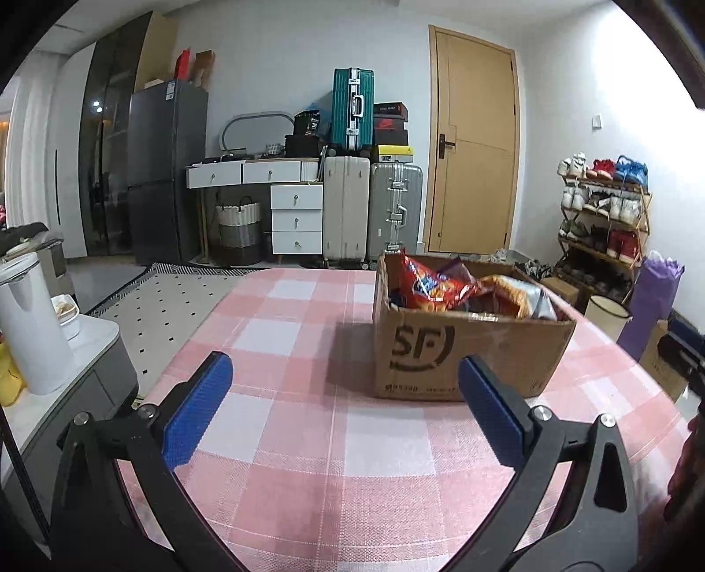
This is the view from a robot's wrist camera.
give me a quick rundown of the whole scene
Two gripper arms with blue pads reach over a table with a pink and white checked cloth, where an open cardboard box marked SF holds shiny snack-style packets. Behind it are a white desk with drawers, stacked suitcases, a dark fridge and a wooden door. A shoe rack full of shoes stands on the right, and a white pitcher sits on a counter on the left.
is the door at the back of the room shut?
Yes, it's closed.
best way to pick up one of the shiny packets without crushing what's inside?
Pinch the wrapper edge gently and lift straight up.
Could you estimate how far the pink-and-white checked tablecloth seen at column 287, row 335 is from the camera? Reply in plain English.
Roughly 365 millimetres from the viewpoint.
